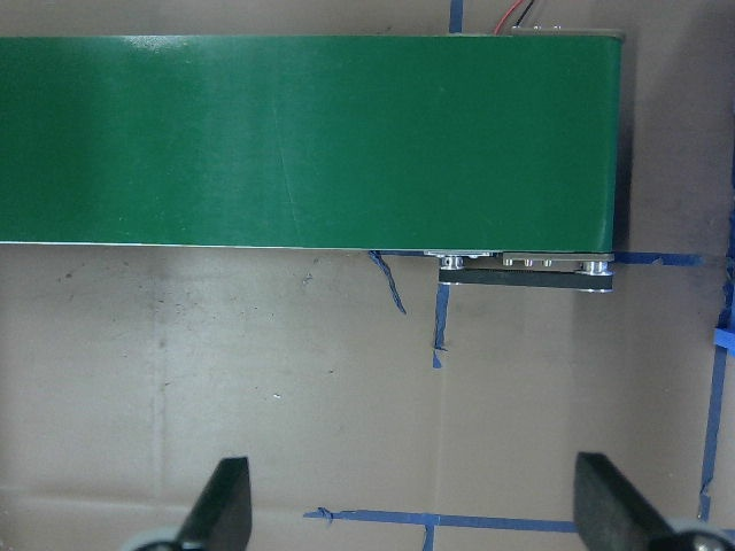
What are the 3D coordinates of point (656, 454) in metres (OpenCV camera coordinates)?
(0.249, 0.155, 0.462)

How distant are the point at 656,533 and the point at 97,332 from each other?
1.561 feet

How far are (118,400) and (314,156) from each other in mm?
289

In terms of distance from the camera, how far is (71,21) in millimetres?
456

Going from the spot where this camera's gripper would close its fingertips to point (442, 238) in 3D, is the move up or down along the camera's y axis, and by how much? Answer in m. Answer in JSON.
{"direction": "up", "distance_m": 0.084}

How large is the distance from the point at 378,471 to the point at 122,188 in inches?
12.41

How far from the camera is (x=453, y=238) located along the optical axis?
1.253 ft

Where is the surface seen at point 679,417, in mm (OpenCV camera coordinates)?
(267, 122, 459)

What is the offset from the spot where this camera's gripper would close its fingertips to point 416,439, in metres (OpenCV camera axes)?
(0.029, 0.087, 0.311)

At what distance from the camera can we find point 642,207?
1.461 feet

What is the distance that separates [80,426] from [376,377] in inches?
10.76

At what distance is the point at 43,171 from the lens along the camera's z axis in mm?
395

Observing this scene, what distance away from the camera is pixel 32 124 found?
394mm

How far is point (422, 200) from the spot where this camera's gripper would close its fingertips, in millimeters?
250

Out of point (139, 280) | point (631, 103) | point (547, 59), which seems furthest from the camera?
point (139, 280)

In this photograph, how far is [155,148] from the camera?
0.389 metres

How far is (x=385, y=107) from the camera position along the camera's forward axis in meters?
0.379

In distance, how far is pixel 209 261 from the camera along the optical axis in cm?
46.6

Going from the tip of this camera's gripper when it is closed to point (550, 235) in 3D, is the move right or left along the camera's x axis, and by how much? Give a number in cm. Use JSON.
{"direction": "right", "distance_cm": 11.6}

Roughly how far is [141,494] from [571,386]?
0.397 metres

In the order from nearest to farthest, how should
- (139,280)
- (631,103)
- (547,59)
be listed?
(547,59)
(631,103)
(139,280)

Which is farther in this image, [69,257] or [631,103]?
[69,257]

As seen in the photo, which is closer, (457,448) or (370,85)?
(370,85)

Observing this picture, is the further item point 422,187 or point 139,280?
point 139,280

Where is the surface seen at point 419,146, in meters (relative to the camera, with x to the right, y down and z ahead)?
(0.035, -0.092, 0.380)

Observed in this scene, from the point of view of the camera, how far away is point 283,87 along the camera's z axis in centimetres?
38.1

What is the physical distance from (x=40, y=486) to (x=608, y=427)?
0.516 metres
